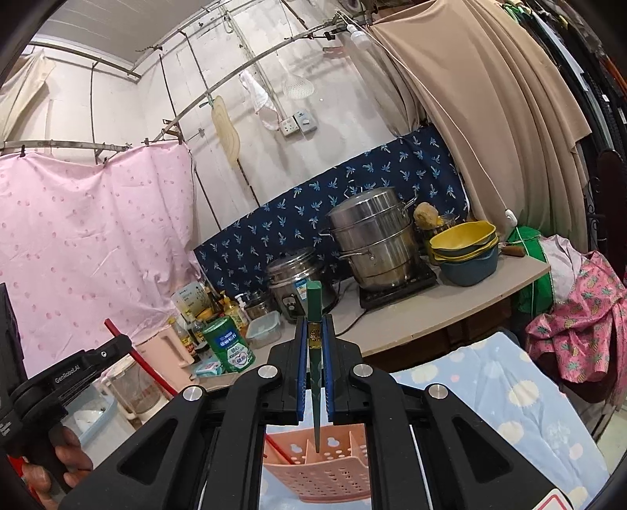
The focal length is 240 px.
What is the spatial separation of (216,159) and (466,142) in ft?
4.228

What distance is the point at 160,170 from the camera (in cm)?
105.4

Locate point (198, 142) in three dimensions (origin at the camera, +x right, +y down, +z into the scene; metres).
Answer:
(-0.704, -0.731, 1.210)

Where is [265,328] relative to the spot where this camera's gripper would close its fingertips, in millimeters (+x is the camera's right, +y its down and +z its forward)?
(-194, 211, 775)

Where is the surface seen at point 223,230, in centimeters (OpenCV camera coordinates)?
(-48.5, -17.5, 122.1)

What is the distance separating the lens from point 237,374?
716 mm

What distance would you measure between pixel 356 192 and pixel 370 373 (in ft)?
3.504

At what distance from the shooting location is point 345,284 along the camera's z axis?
1.177m

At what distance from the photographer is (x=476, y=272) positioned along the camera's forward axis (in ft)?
1.988

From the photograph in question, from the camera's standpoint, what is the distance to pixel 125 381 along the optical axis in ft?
1.927

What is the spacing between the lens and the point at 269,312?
41.15 inches

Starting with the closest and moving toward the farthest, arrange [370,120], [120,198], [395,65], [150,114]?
1. [395,65]
2. [120,198]
3. [370,120]
4. [150,114]

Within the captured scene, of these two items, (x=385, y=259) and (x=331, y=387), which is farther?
(x=385, y=259)

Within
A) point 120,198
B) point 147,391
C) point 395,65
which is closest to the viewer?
point 147,391

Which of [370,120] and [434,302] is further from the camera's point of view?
[370,120]

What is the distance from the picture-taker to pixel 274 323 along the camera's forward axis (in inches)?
36.39

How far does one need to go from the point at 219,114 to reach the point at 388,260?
1.007 m

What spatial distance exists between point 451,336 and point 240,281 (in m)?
1.081

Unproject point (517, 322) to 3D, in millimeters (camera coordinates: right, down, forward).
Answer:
(720, 208, 625)

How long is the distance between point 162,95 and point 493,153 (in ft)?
6.633

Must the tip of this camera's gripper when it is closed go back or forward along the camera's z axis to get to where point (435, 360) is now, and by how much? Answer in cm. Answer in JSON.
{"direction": "forward", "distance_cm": 34.4}

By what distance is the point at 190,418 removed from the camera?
0.170ft

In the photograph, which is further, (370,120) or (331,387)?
(370,120)

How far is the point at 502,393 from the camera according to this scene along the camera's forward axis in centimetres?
28.8

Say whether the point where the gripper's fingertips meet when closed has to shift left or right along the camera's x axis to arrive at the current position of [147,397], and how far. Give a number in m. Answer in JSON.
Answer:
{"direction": "left", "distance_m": 0.591}

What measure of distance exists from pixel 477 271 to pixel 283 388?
721 mm

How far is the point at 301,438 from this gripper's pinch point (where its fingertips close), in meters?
0.262
